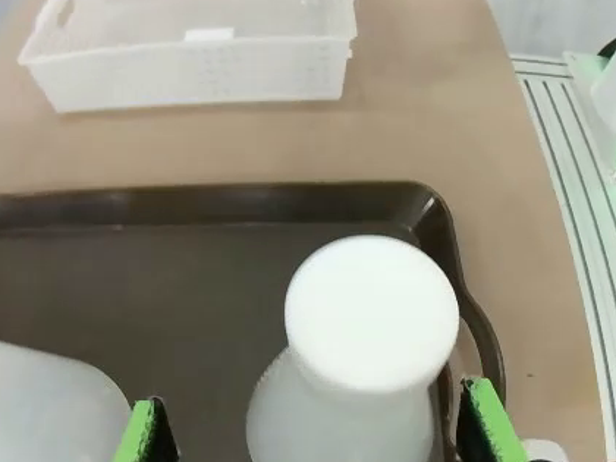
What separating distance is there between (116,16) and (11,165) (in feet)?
0.771

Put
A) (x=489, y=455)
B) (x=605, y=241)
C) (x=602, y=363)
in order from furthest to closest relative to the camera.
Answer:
(x=605, y=241) > (x=602, y=363) > (x=489, y=455)

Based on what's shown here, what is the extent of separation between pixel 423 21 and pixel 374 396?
0.505 metres

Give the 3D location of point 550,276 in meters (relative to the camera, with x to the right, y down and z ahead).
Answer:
(0.178, 0.032, 0.362)

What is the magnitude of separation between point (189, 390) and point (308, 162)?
0.667 ft

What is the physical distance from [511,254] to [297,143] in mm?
193

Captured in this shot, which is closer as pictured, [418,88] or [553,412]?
[553,412]

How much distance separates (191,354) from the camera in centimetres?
32.5

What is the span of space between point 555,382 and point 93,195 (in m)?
0.348

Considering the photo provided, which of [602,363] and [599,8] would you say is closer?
[602,363]

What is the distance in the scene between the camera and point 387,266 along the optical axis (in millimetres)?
148

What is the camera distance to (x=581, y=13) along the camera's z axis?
1.496m

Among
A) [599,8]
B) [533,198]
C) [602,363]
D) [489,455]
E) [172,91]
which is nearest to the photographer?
[489,455]

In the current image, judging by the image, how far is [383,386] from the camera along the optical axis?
13.1cm

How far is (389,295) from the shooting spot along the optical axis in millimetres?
143

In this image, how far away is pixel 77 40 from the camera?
511 mm

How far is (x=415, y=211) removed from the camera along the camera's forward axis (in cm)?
37.4

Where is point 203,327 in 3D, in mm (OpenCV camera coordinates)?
(-68, 62, 335)

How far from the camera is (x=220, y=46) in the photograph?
0.406 m

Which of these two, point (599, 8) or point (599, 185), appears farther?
point (599, 8)

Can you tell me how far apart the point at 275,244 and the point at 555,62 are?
674 millimetres

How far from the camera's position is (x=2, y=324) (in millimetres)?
333

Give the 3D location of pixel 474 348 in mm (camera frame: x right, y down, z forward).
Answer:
(107, 74, 323)
